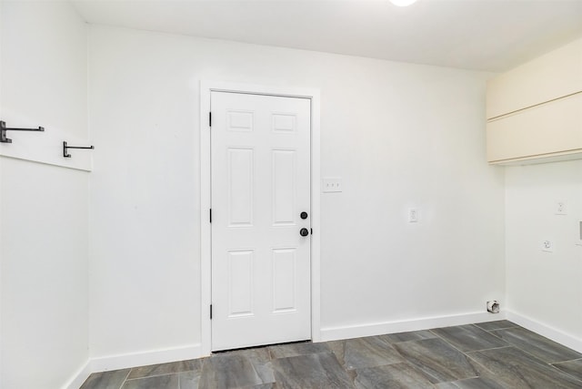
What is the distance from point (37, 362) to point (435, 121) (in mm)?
3357

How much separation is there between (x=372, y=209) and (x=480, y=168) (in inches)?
48.6

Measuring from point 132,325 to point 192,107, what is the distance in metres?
1.69

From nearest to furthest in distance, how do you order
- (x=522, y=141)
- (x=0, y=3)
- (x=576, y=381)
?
(x=0, y=3) < (x=576, y=381) < (x=522, y=141)

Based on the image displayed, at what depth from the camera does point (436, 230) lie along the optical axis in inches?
110

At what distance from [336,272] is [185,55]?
84.7 inches

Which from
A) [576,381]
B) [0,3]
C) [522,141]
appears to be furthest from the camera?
[522,141]

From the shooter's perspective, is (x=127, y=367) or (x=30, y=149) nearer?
(x=30, y=149)

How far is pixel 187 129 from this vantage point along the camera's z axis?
2281 mm

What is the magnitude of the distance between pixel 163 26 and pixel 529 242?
11.9ft

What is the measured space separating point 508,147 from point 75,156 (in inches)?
134

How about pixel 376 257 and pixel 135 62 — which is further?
pixel 376 257

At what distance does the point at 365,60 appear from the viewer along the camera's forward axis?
2.63 m

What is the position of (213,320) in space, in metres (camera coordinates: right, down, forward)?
(-0.61, 0.99, 2.32)

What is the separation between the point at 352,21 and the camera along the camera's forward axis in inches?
81.2

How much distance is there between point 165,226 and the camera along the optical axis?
2.24 meters

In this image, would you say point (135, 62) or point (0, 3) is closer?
point (0, 3)

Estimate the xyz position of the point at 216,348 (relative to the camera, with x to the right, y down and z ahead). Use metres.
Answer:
(-0.59, 1.21, 2.33)

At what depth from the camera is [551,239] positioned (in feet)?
8.48

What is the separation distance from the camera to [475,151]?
9.53ft

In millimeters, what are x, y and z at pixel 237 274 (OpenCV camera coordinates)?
(-430, 646, 2383)

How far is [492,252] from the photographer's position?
294cm

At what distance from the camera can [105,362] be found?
2.11m
